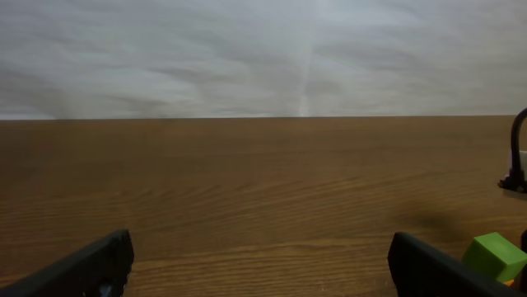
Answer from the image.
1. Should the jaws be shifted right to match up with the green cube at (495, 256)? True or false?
True
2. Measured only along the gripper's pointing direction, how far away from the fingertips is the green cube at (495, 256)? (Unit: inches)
Roughly 3.7 in
